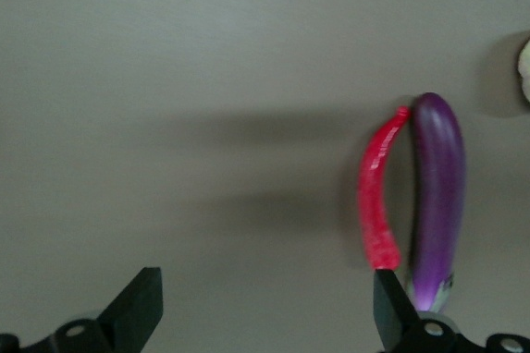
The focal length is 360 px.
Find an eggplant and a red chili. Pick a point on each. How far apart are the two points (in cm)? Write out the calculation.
Eggplant: at (435, 127), depth ≈ 30.7 cm
Red chili: at (382, 249), depth ≈ 33.4 cm
Offset in the image plane ≈ 11.9 cm
Depth offset = 33.4 − 30.7 = 2.7 cm
Straight-line distance = √(offset in the image plane² + depth offset²) = √(11.9² + 2.7²) = 12.2 cm
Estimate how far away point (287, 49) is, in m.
0.302
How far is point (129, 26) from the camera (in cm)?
28.4
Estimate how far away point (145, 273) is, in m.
0.142
